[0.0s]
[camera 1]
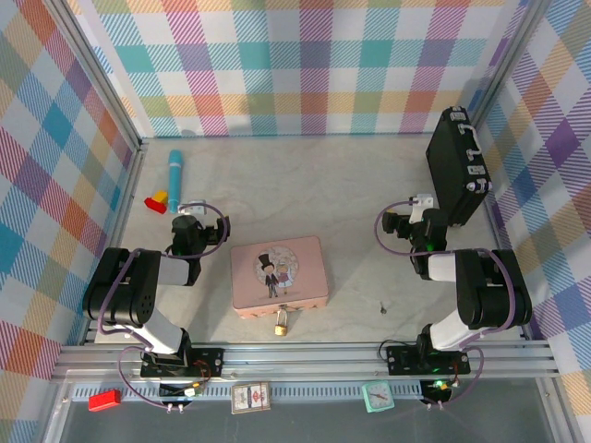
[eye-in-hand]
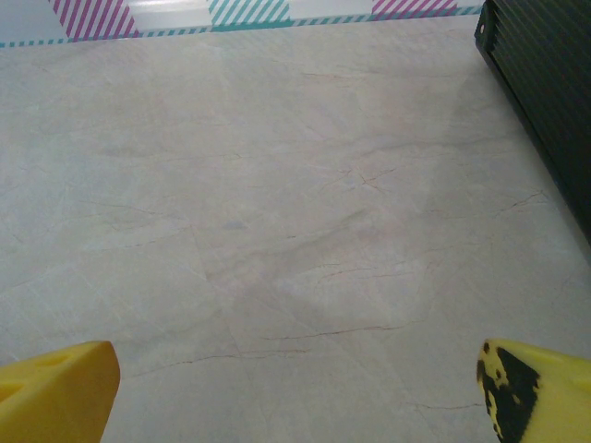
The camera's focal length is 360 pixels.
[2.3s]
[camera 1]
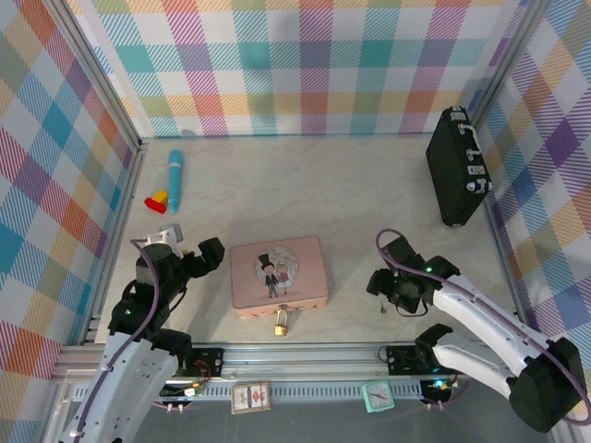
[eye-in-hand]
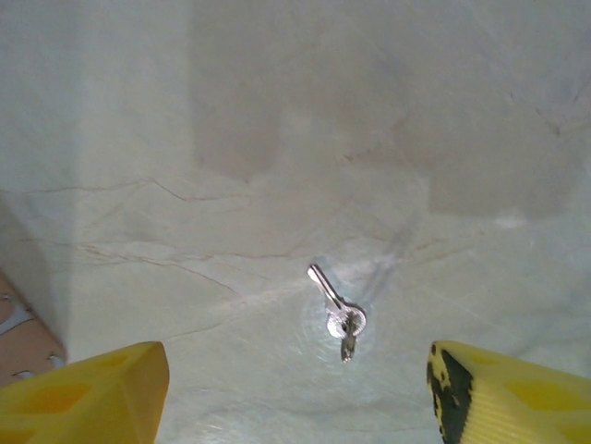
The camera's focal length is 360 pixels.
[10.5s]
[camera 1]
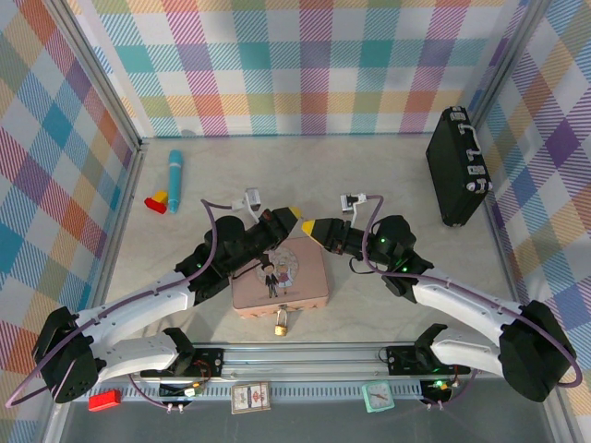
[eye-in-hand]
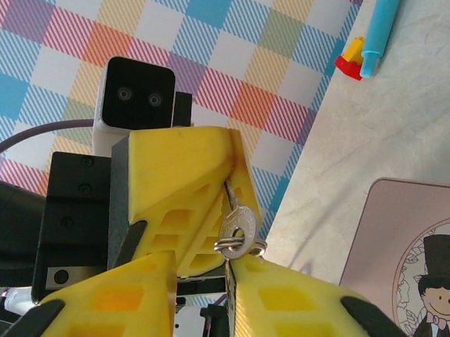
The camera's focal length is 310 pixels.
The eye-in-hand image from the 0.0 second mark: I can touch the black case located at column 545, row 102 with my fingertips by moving 5.5 inches to the right, 1.8 inches up and 5.6 inches forward.
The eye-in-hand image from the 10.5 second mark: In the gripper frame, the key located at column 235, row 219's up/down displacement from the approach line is 0.6 inches up.
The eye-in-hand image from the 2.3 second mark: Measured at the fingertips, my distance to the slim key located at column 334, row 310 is 2.3 inches.
